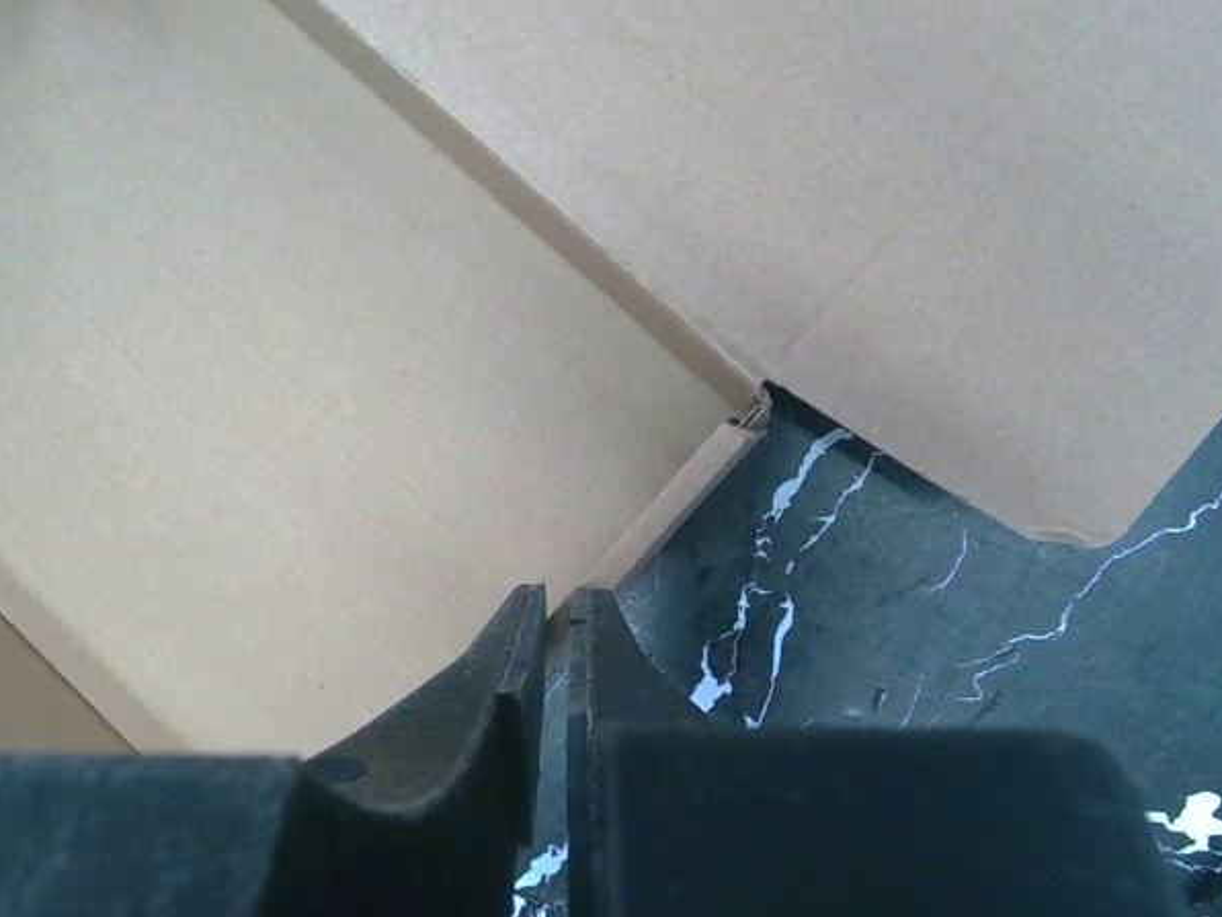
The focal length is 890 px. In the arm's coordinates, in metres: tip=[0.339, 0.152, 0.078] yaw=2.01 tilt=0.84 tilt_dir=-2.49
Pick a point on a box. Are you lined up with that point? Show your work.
Box: pixel (273, 312)
Where the gripper would land if it went straight down: (625, 562)
Offset right in the picture ≈ -0.088 m
Offset up in the picture ≈ 0.060 m
Picture right, in the arm's axes = (cos(yaw), sin(yaw)) = (cos(2.01), sin(2.01)) = (-0.425, 0.905)
Picture up, in the arm's axes = (-sin(yaw), cos(yaw)) = (-0.905, -0.425)
Move = offset right * picture right + offset up * picture up = -0.088 * (-0.425, 0.905) + 0.060 * (-0.905, -0.425) = (-0.017, -0.105) m
Goal = tip + move = (0.339, 0.152) + (-0.017, -0.105) = (0.322, 0.047) m
Distance to move = sqrt((-0.017)^2 + (-0.105)^2) = 0.106 m
Lined up (within 0.02 m)? 0.106 >= 0.02, so no
